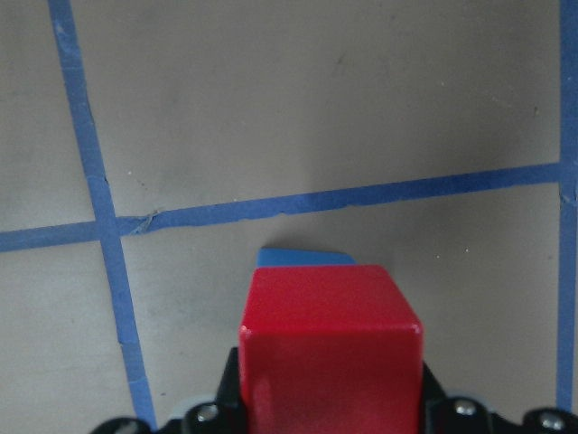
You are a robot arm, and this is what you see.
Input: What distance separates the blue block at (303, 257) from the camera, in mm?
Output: It's about 210 mm away.
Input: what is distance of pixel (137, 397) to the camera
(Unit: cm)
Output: I'd estimate 22.8 cm.
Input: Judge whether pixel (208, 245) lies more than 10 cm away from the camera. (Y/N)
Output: Y
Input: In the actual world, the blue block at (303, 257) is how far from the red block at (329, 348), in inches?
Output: roughly 3.7 in
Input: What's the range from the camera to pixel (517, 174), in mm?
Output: Around 215 mm.
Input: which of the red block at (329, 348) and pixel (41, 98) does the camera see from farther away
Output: Pixel (41, 98), I'd say.
